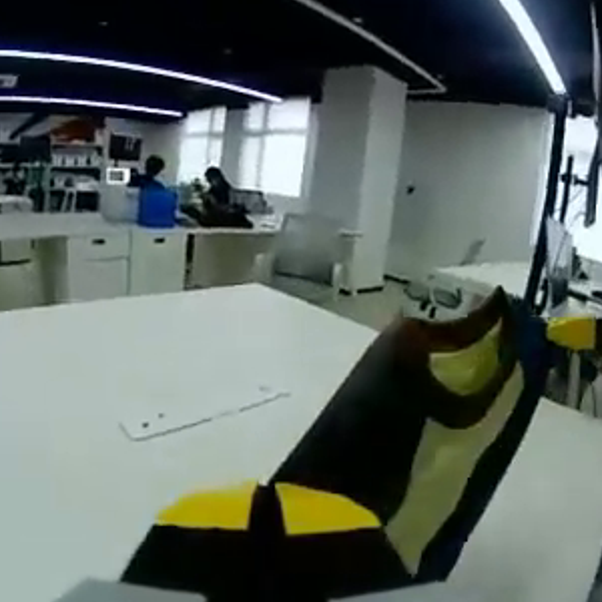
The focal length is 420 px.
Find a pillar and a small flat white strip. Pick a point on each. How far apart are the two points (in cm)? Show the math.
Pillar: at (354, 177), depth ≈ 443.1 cm
Small flat white strip: at (203, 414), depth ≈ 63.3 cm
Gap in the image plane ≈ 193.8 cm
Depth gap = 443.1 − 63.3 = 379.8 cm
Straight-line distance = √(gap in the image plane² + depth gap²) = √(193.8² + 379.8²) = 426.4 cm
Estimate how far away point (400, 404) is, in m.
0.15
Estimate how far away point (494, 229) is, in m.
4.41
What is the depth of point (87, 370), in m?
0.72
